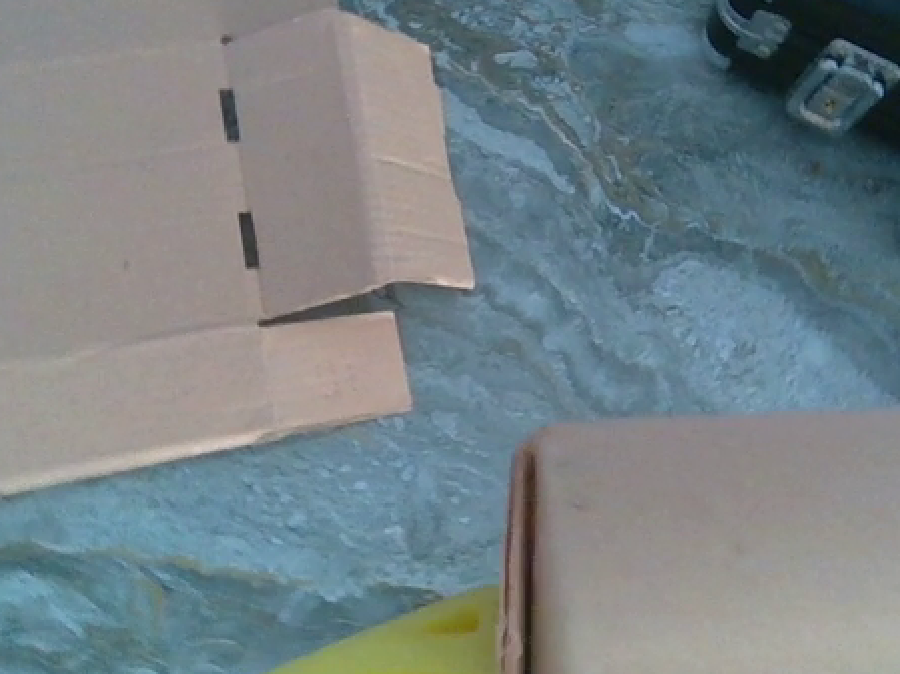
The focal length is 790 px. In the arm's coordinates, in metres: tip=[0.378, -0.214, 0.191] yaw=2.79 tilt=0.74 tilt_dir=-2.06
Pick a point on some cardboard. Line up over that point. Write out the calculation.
Cardboard: at (886, 610)
Going straight down, the gripper lands at: (469, 588)
Gap right in the image: about 0.022 m
Gap up in the image: about 0.004 m
Image right, in the arm's axes = (cos(yaw), sin(yaw)) = (cos(2.79), sin(2.79)) = (-0.939, 0.344)
Image up, in the arm's axes = (-sin(yaw), cos(yaw)) = (-0.344, -0.939)
Move = gap right * image right + gap up * image up = 0.022 * (-0.939, 0.344) + 0.004 * (-0.344, -0.939) = (-0.022, 0.004) m
Target = tip + move = (0.378, -0.214) + (-0.022, 0.004) = (0.356, -0.210) m
Distance to move = sqrt((-0.022)^2 + 0.004^2) = 0.022 m
Lined up before moving (within 0.02 m)? 0.022 >= 0.02, so no
